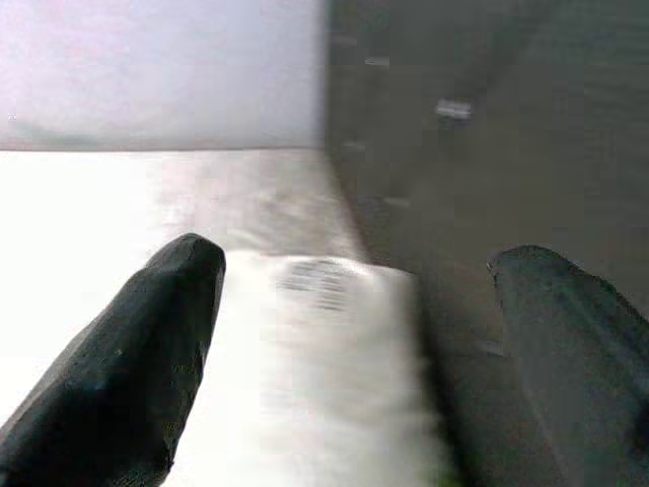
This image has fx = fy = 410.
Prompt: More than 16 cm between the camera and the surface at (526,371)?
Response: no

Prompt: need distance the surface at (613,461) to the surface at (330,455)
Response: about 29.3 cm

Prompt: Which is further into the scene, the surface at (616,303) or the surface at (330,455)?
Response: the surface at (330,455)

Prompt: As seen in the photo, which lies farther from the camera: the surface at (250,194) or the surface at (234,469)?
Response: the surface at (250,194)

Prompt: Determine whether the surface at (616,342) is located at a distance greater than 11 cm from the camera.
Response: no

